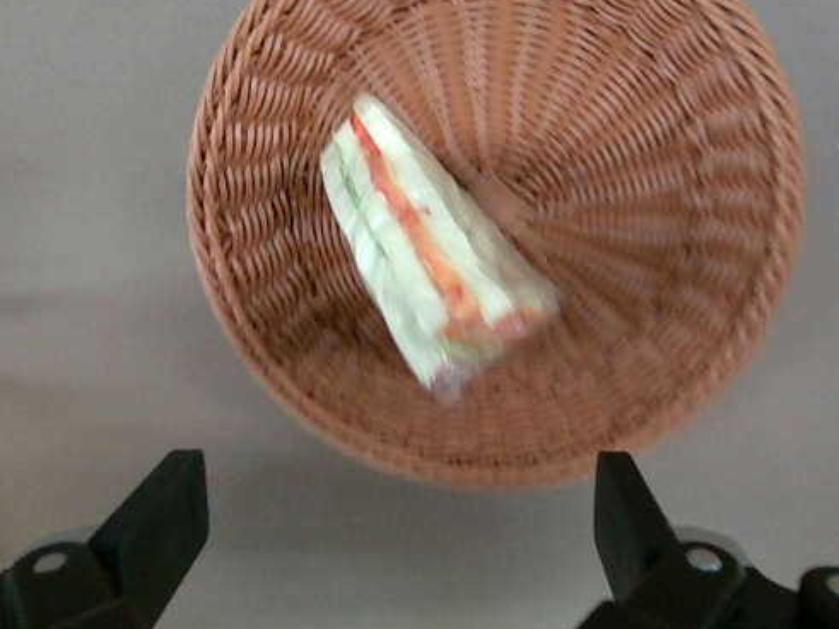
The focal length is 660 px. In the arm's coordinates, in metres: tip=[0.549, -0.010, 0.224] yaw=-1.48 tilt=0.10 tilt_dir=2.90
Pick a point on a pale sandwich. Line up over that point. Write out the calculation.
Pale sandwich: pixel (431, 248)
Spot straight below the gripper: (430, 321)
Gap right in the picture ≈ -0.001 m
Gap up in the picture ≈ 0.023 m
Picture right, in the arm's axes = (cos(yaw), sin(yaw)) = (cos(-1.48), sin(-1.48)) = (0.091, -0.996)
Picture up, in the arm's axes = (-sin(yaw), cos(yaw)) = (0.996, 0.091)
Move = gap right × picture right + gap up × picture up = -0.001 × (0.091, -0.996) + 0.023 × (0.996, 0.091) = (0.023, 0.003) m
Target = tip + move = (0.549, -0.010) + (0.023, 0.003) = (0.572, -0.007) m
Distance to move = √(0.023² + 0.003²) = 0.023 m
Already lined up (within 0.02 m)? 0.023 ≥ 0.02, so no
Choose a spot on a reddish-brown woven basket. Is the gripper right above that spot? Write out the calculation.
Reddish-brown woven basket: pixel (680, 197)
Spot straight below the gripper: (430, 321)
Gap right in the picture ≈ 0.126 m
Gap up in the picture ≈ 0.029 m
Picture right, in the arm's axes = (cos(yaw), sin(yaw)) = (cos(-1.48), sin(-1.48)) = (0.091, -0.996)
Picture up, in the arm's axes = (-sin(yaw), cos(yaw)) = (0.996, 0.091)
Move = gap right × picture right + gap up × picture up = 0.126 × (0.091, -0.996) + 0.029 × (0.996, 0.091) = (0.040, -0.123) m
Target = tip + move = (0.549, -0.010) + (0.040, -0.123) = (0.589, -0.133) m
Distance to move = √(0.040² + (-0.123)²) = 0.129 m
Lined up (within 0.02 m)? 0.129 ≥ 0.02, so no
